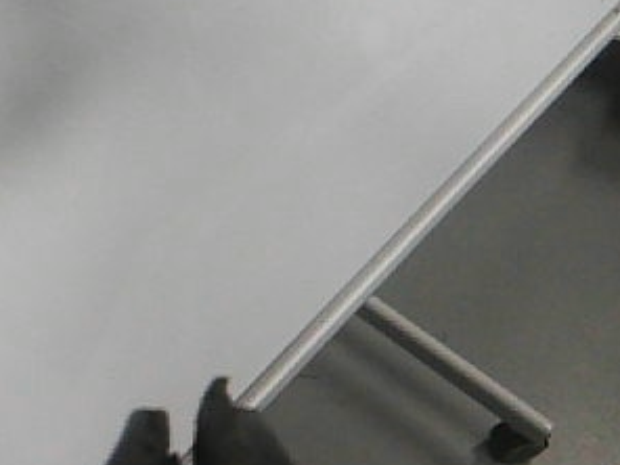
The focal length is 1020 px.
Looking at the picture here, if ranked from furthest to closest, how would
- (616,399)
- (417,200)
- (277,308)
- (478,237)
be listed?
(478,237) → (616,399) → (417,200) → (277,308)

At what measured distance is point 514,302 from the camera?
4.968 feet

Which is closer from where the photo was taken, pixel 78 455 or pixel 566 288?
pixel 78 455

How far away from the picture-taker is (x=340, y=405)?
53.27 inches

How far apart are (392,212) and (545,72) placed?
0.561 feet

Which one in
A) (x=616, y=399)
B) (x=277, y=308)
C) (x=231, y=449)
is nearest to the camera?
(x=231, y=449)

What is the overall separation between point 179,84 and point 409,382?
3.329 feet

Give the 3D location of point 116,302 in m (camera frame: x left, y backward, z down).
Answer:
(0.082, -0.427, 0.030)

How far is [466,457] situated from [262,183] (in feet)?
3.082

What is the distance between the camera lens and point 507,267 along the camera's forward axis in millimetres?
1553

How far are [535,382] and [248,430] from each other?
137.4 cm

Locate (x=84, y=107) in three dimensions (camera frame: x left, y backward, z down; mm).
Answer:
(88, -397, -49)

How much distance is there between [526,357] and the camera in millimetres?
1460

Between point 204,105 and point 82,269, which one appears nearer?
point 82,269

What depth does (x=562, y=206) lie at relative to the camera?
1.648 metres

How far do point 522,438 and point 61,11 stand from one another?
1101mm

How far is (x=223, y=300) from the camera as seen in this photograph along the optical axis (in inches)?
18.84

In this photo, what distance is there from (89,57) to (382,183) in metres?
0.211

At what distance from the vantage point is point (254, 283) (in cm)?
49.3

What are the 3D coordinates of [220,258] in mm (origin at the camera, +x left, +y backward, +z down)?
(41, -472, 12)

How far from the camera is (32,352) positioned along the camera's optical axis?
397 millimetres

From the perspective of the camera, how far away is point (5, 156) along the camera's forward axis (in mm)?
372

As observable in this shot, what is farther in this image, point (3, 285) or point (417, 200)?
point (417, 200)
